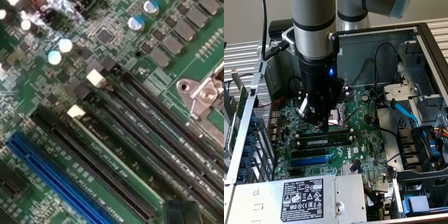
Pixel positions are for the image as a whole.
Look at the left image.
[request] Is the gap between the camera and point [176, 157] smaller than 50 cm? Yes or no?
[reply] Yes
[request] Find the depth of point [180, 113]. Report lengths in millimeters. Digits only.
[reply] 206
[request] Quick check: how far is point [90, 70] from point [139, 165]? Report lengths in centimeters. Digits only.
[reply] 6.0
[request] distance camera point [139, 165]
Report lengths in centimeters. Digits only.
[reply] 20.7
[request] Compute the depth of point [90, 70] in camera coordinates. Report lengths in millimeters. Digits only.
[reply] 206
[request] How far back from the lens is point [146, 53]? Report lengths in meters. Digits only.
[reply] 0.205
